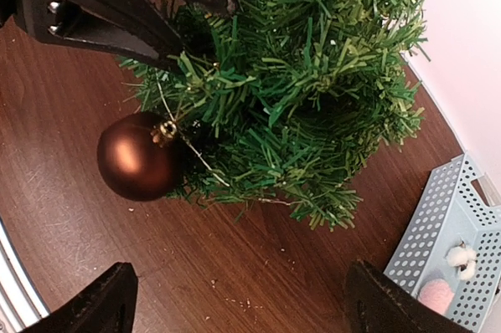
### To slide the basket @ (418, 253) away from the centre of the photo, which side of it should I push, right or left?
Left.

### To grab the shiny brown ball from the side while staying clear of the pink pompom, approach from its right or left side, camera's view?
Left.

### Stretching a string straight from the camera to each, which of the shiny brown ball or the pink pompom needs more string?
The pink pompom.

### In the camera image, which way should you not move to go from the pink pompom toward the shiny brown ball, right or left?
Right.

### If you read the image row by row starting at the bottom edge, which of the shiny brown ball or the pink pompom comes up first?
The pink pompom.

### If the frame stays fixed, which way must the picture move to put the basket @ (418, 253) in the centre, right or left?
Left.

